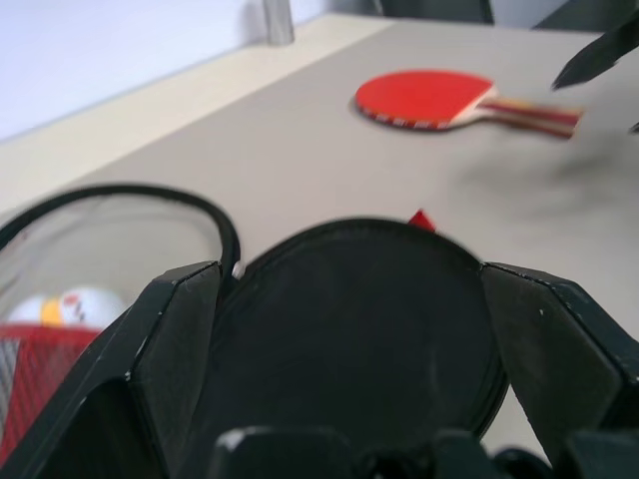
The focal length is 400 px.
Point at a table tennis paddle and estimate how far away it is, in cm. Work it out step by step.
Pixel: (413, 99)
Edge pixels: (356, 95), (577, 108)
Size in the image = sqrt((577 - 356)**2 + (108 - 95)**2) = 221 px
Actual size ~ 24.7 cm
Depth = focal length * actual size / size in the image = 400 * 24.7 / 221 = 44.7 cm
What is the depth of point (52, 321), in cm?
21.0
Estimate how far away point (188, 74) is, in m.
0.659
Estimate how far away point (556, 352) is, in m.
0.072
